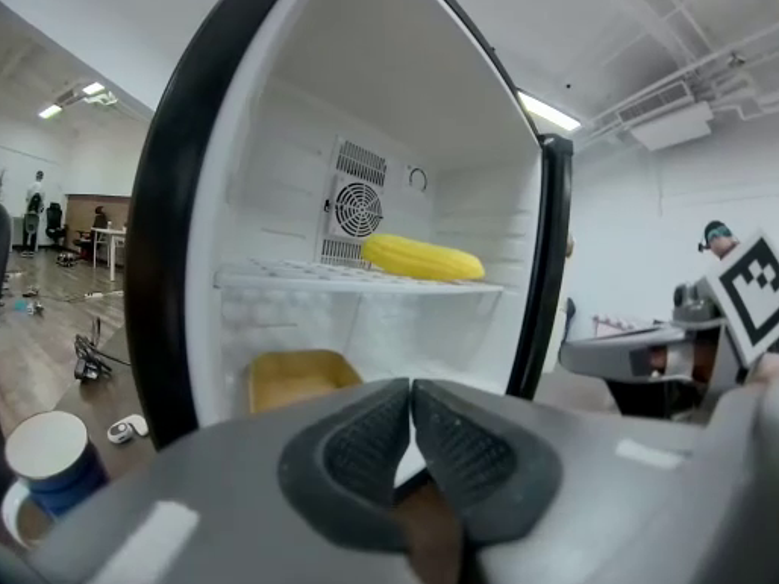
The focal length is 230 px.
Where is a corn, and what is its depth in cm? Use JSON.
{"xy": [422, 260], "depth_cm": 26.9}
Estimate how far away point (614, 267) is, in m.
2.25
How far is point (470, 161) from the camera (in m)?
0.40
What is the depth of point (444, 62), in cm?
19.0
